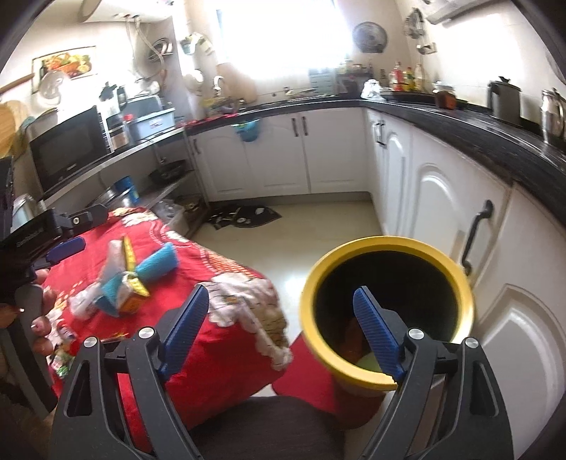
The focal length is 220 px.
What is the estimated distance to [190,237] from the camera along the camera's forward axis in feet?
4.958

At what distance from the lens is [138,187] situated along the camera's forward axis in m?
1.401

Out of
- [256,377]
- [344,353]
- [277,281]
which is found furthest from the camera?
[277,281]

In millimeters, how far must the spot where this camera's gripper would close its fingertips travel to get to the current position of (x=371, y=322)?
59

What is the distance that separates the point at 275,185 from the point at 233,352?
4.686 ft

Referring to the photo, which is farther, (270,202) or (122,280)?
(270,202)

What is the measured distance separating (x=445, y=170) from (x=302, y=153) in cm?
115.6

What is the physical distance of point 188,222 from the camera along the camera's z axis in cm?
146.0

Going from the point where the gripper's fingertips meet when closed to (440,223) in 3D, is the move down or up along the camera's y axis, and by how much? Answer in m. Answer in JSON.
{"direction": "up", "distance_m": 0.054}

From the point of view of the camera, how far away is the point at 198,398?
176 millimetres

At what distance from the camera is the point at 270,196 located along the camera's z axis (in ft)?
5.361

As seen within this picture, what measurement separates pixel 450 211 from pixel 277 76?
184.9 cm

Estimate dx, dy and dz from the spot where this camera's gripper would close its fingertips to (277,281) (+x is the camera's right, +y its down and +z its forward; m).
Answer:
(-0.021, 0.205, 0.927)

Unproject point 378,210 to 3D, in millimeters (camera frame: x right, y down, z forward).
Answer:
(544, -120, 1125)

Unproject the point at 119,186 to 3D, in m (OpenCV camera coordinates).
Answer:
(-0.995, -0.280, 1.037)

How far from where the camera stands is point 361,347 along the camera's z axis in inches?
16.50

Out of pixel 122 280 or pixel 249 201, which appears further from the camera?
pixel 249 201

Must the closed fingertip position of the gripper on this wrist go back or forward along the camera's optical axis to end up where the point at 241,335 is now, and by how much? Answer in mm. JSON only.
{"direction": "forward", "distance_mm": 107}

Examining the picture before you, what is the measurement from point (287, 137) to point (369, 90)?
25.53 inches

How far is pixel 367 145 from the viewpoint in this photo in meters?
1.234

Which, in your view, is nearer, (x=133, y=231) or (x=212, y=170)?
(x=133, y=231)

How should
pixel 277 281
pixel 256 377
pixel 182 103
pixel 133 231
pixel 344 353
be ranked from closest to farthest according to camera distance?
pixel 256 377, pixel 344 353, pixel 133 231, pixel 277 281, pixel 182 103

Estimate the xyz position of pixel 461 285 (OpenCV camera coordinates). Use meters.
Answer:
(0.277, 0.082, 0.241)

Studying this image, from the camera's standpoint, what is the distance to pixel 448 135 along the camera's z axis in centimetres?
23.9

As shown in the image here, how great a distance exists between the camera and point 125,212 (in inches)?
22.81

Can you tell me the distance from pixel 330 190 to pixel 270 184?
1.442 ft

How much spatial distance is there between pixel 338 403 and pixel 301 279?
0.700 m
